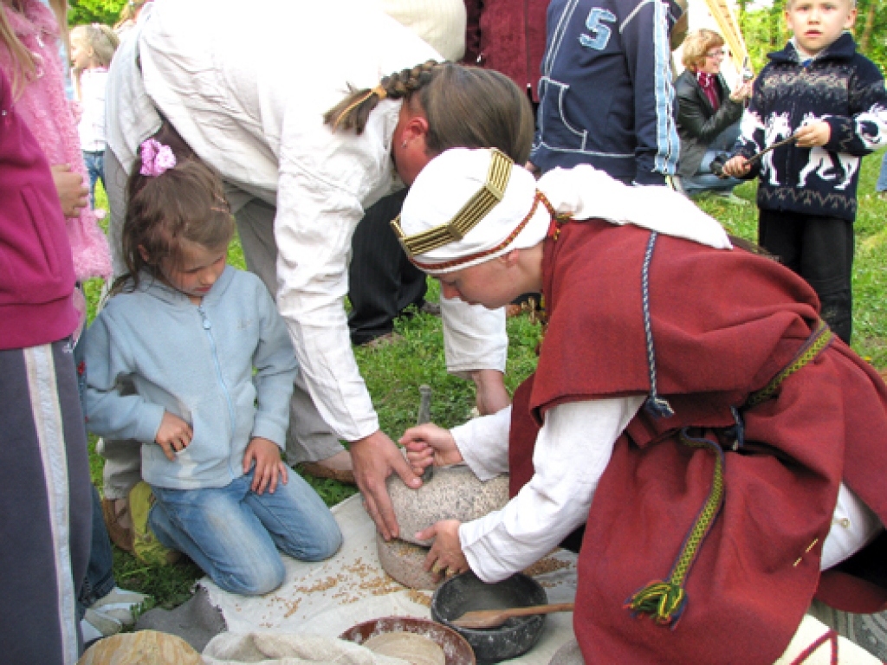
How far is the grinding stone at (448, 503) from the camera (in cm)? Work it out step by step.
Edges: (394, 513), (509, 487)
Real span across the line of sight ≈ 34.5 cm
Span in the image = √((509 - 394)² + (513 - 487)²) = 118 px
Focal length ≈ 810 px
Distance = focal length · real span / span in the image = 810 · 34.5 / 118 = 236.8 cm
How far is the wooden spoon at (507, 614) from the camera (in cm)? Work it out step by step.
Edges: (450, 622), (571, 611)
Real span across the line of sight ≈ 31.6 cm
Span in the image = √((571 - 450)² + (622 - 611)²) = 121 px
Distance = focal length · real span / span in the image = 810 · 31.6 / 121 = 211.5 cm
